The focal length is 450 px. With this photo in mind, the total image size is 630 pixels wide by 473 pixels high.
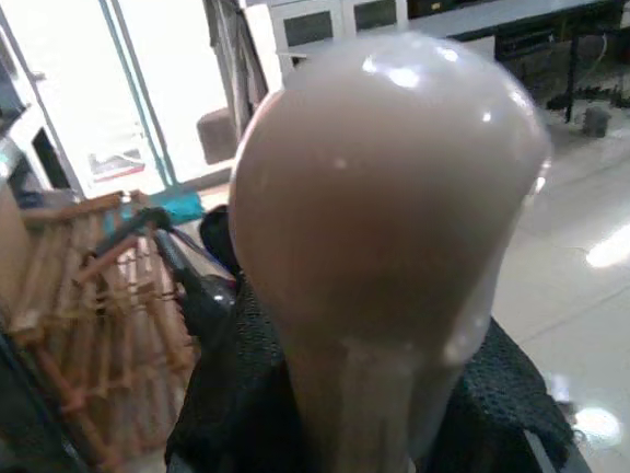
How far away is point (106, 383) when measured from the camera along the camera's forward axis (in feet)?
2.74

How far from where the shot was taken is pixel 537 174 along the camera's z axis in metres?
0.06

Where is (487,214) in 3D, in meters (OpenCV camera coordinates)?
(0.021, -0.003, 0.056)

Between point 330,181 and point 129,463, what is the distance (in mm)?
1075

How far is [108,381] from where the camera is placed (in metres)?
0.86

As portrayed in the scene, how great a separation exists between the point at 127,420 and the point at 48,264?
1.330 ft

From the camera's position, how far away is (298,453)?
0.07 m

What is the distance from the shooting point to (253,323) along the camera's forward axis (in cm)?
7.0

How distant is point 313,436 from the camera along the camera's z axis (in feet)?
0.21

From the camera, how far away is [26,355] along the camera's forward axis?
0.71 metres

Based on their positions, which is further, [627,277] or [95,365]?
[627,277]

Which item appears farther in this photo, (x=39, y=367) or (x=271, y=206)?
(x=39, y=367)

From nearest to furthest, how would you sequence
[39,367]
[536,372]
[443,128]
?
[443,128] < [536,372] < [39,367]

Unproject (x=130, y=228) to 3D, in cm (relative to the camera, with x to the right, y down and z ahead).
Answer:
(-37.3, -1.7, 90.4)

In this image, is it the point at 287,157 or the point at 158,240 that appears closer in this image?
the point at 287,157

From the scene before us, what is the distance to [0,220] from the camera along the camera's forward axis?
3.009 feet

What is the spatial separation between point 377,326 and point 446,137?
1.04 inches

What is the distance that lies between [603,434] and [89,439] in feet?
3.10

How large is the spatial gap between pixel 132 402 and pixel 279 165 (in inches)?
46.66

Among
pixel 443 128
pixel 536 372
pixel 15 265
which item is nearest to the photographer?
pixel 443 128

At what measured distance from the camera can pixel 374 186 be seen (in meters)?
0.05

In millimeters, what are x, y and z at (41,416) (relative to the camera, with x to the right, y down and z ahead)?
(-450, 295, 734)

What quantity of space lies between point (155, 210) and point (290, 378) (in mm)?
1007
